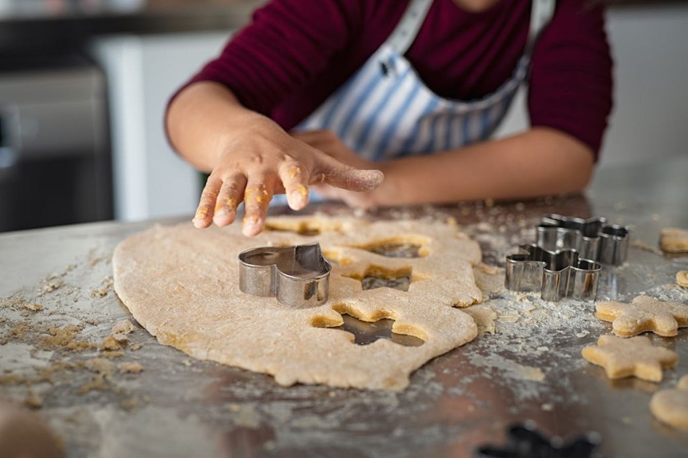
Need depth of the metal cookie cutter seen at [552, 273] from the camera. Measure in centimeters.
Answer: 89.2
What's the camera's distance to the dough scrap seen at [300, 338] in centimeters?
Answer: 82.3
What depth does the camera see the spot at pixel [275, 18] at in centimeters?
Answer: 111.8
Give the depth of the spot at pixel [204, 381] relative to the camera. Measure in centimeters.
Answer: 77.9
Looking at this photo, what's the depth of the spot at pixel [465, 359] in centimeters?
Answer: 81.1
